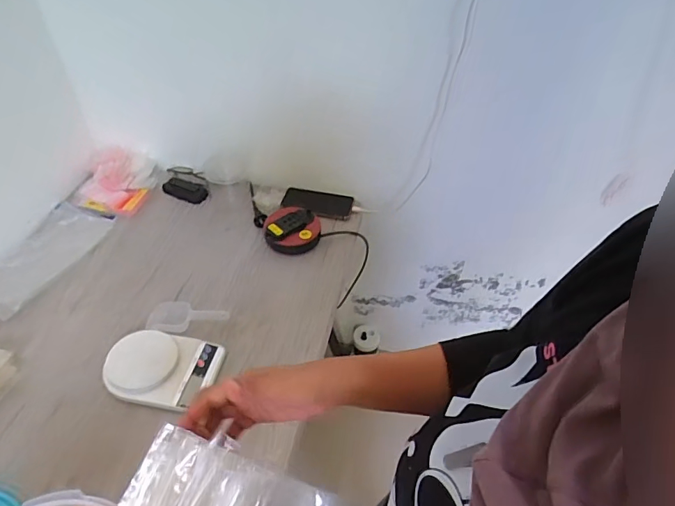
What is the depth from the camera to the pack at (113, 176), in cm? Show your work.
Edges: (133, 151), (102, 213)
True size across the line of sight: about 16.4 cm
Size in pixels = sqrt((133 - 102)^2 + (213 - 151)^2) = 69 px
Focal length: about 460 px
Depth = focal length * true size / size in pixels = 460 * 16.4 / 69 = 109.3 cm
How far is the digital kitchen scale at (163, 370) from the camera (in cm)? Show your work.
Edges: (104, 359), (214, 382)
True size across the line of sight: about 18.8 cm
Size in pixels = sqrt((214 - 104)^2 + (382 - 359)^2) = 112 px
Depth = focal length * true size / size in pixels = 460 * 18.8 / 112 = 77.2 cm
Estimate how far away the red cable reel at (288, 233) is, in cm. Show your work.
Edges: (262, 230), (321, 230)
True size across the line of sight: about 12.7 cm
Size in pixels = 321 - 262 = 59 px
Depth = focal length * true size / size in pixels = 460 * 12.7 / 59 = 99.0 cm
